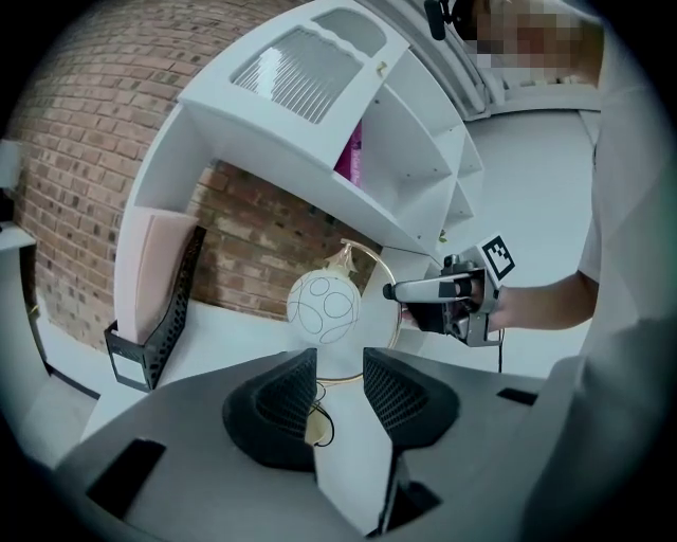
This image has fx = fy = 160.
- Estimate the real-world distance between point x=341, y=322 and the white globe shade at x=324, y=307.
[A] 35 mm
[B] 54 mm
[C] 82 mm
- A
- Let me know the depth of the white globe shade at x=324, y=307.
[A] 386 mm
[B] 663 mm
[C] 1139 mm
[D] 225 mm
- D
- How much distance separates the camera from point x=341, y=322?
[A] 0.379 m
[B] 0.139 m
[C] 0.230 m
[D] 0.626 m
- C
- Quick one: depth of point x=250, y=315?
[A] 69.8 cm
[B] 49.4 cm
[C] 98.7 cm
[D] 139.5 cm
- B
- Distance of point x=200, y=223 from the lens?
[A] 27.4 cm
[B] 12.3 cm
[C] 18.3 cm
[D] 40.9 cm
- D
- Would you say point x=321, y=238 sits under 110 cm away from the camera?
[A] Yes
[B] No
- A
